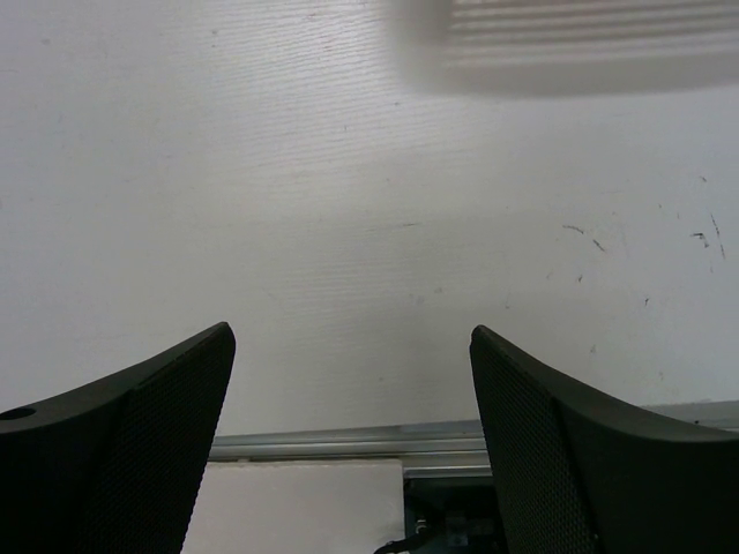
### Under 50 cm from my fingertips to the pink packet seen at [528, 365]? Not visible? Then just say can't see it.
can't see it

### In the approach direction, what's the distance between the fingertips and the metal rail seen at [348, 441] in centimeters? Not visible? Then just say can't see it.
Around 5.1 cm to go.

